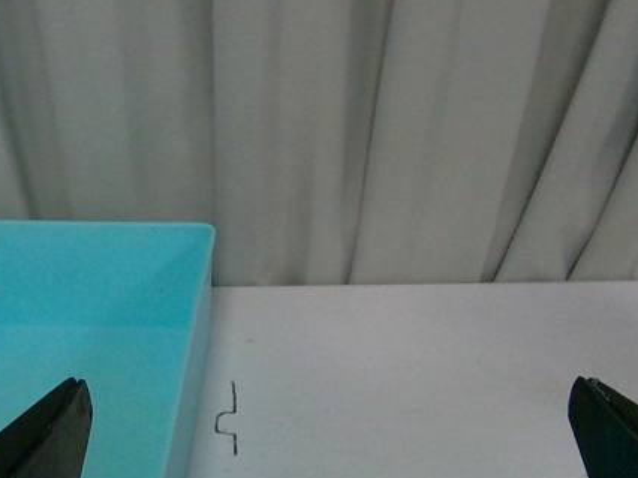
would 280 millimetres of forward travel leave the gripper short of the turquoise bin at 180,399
no
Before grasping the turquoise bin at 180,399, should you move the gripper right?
no
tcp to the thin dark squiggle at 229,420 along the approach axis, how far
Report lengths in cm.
23.6 centimetres
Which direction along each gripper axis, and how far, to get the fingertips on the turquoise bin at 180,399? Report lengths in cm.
left by 5.5 centimetres / down by 15.5 centimetres / forward by 16.1 centimetres
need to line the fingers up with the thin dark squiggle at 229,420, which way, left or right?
left
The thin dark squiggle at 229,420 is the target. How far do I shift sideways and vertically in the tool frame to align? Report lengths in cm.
left by 3.6 centimetres / down by 24.6 centimetres
